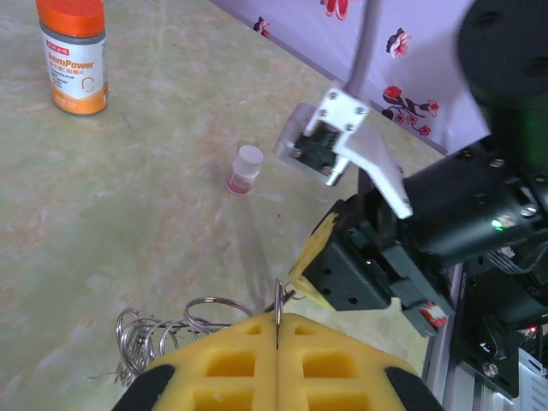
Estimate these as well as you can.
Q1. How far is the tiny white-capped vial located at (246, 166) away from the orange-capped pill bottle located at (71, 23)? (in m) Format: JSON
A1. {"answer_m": 0.193}

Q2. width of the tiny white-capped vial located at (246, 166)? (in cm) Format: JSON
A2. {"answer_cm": 2.8}

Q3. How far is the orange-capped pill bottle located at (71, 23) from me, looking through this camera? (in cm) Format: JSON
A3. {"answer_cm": 28.4}

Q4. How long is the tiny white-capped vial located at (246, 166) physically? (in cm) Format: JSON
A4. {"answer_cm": 5.6}

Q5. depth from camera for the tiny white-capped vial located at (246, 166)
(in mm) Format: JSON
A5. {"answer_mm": 337}

